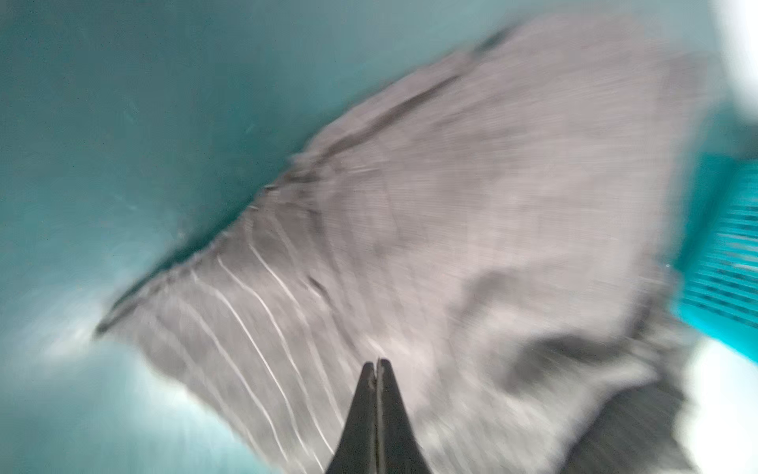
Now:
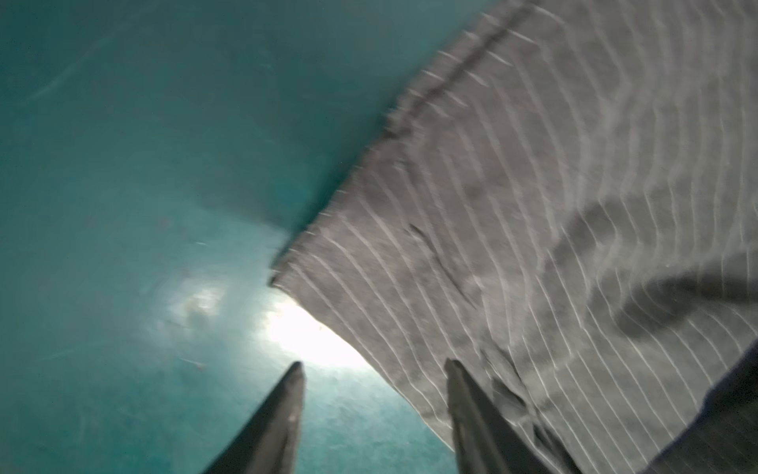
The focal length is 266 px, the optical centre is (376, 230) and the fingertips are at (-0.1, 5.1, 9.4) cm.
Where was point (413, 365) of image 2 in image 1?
[291, 436]
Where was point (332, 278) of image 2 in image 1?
[199, 329]
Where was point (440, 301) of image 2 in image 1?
[331, 361]
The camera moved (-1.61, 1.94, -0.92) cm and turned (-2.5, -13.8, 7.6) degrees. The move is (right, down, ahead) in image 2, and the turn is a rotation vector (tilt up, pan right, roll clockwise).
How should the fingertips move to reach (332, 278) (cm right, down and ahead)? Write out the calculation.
Same point in image 1: (199, 329)
Lens distortion: small
Without the rotation = (199, 329) rotated by (2.5, 13.8, -7.6) degrees = (293, 322)
Parallax in y = 322 − 278 = 44 px
Pixels from centre = 322 − 230 = 92 px
Depth = (focal length × move down − pixels from centre × move ahead) ÷ parallax = (266 × 1.94 − 92 × (-0.92)) ÷ 44 = (516.04 − (-84.64)) ÷ 44 = 600.68 ÷ 44 = 13.7 cm
Right of the camera ≈ -2.2 cm
Down from the camera ≈ 2.3 cm
From the fingertips = (right, down, depth) − fingertips = (-2.2, 2.3, 13.7) − (-0.1, 5.1, 9.4) = (-2.1, -2.8, 4.3) cm
Between the fingers? no
